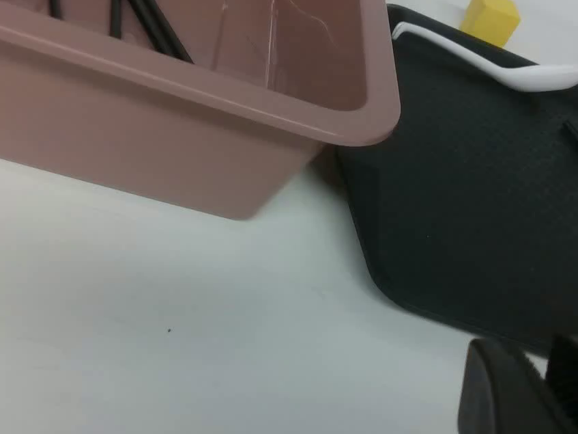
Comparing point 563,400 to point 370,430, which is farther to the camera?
point 370,430

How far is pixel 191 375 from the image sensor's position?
228 millimetres

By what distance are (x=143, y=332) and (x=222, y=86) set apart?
3.82 inches

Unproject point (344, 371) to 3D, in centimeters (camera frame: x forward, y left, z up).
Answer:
(25.5, -2.3, -6.4)

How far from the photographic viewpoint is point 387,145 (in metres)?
0.373

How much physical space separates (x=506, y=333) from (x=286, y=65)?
7.76 inches

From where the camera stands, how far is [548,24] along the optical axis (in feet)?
2.131

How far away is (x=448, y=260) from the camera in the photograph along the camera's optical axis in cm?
32.2

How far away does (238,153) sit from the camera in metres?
0.242

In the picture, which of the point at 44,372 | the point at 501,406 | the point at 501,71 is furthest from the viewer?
the point at 501,71

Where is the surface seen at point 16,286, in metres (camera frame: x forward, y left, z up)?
(0.227, 0.100, -0.026)

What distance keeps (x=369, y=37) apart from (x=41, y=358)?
0.186m

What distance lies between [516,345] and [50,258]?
216 millimetres

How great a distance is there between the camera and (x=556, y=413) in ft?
0.297

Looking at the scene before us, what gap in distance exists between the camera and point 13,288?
0.226m

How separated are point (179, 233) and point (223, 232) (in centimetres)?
2.1

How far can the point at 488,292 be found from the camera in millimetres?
316

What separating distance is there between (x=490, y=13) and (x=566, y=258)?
0.249 meters

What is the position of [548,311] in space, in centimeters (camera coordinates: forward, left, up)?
(32.3, -13.6, -5.0)

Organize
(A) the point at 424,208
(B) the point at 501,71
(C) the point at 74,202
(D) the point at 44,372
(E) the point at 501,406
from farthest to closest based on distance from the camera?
(B) the point at 501,71
(A) the point at 424,208
(C) the point at 74,202
(D) the point at 44,372
(E) the point at 501,406

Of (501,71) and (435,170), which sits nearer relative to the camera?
(435,170)

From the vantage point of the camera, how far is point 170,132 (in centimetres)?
23.5
